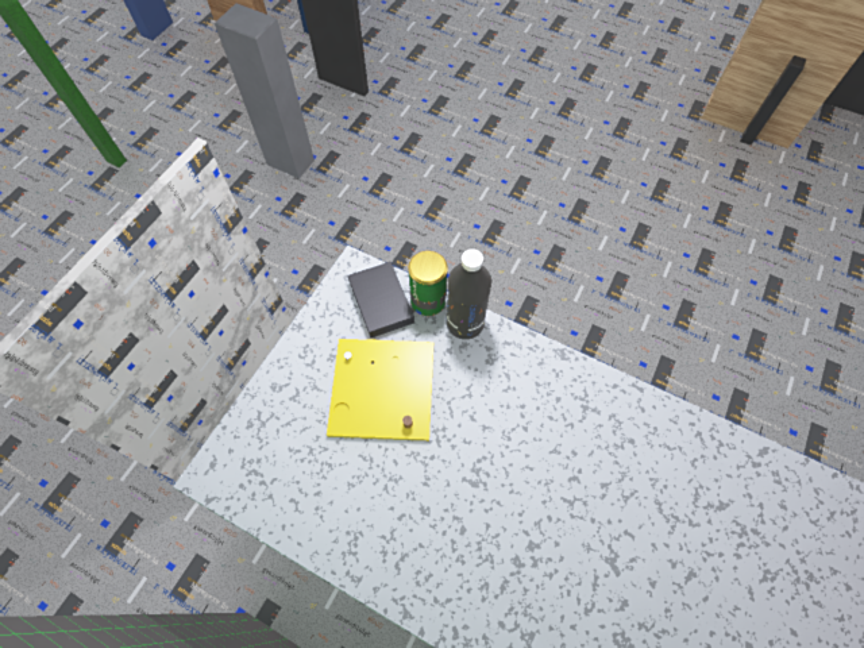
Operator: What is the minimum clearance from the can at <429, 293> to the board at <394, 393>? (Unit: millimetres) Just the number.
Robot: 53
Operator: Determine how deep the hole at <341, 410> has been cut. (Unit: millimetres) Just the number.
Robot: 5
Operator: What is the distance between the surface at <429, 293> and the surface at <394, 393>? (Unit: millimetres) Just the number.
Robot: 179
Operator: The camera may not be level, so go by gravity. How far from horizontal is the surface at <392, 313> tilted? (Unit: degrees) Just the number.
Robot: 0
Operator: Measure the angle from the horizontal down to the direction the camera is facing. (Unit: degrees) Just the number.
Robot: 63
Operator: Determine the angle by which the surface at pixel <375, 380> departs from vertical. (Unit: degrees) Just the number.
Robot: 90
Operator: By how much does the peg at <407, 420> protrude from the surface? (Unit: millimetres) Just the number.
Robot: 21
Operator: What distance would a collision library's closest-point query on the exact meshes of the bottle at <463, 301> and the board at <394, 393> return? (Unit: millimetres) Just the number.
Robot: 37
